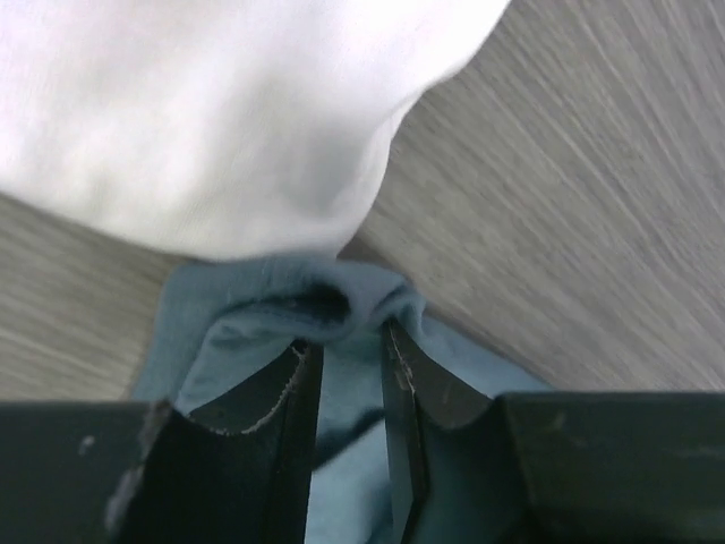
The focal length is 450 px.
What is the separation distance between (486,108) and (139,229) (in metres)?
0.11

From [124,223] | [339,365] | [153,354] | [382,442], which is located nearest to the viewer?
[124,223]

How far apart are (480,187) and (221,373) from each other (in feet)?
0.35

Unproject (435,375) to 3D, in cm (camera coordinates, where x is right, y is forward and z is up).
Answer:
(1.5, 9.4, -2.1)

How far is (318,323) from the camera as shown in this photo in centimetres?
12.9

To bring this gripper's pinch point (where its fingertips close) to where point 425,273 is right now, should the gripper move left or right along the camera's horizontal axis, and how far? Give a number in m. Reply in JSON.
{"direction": "right", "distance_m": 0.025}

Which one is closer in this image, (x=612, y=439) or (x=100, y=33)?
(x=612, y=439)

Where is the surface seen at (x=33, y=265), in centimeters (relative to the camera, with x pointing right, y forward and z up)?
(-8.9, 11.9, 0.2)

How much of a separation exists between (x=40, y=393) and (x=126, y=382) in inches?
0.92

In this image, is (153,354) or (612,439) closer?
(612,439)

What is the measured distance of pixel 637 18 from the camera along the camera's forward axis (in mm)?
150

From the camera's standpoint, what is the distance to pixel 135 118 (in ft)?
0.31

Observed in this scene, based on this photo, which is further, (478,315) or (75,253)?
(478,315)

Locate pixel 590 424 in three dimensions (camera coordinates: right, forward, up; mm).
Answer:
(17, 33, -11)

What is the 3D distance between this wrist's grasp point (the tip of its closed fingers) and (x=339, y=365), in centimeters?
1.9

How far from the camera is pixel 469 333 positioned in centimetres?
17.6

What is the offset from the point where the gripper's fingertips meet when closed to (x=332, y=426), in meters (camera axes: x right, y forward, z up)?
(-0.009, 0.022, -0.040)

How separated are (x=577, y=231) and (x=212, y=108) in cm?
14.3

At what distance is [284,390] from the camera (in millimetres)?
86

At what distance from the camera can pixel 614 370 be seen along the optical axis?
21.3 centimetres

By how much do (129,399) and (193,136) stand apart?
0.09 metres

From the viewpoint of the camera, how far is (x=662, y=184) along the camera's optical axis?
0.594 feet

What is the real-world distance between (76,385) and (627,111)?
20.9 centimetres

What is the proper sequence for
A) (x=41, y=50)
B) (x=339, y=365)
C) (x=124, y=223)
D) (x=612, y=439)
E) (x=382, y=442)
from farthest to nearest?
(x=382, y=442), (x=339, y=365), (x=124, y=223), (x=41, y=50), (x=612, y=439)

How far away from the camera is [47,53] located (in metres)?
0.09

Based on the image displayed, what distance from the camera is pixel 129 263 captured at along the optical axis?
0.13 m

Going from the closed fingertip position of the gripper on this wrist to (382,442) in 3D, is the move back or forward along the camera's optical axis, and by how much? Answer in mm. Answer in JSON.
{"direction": "forward", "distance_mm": 31}
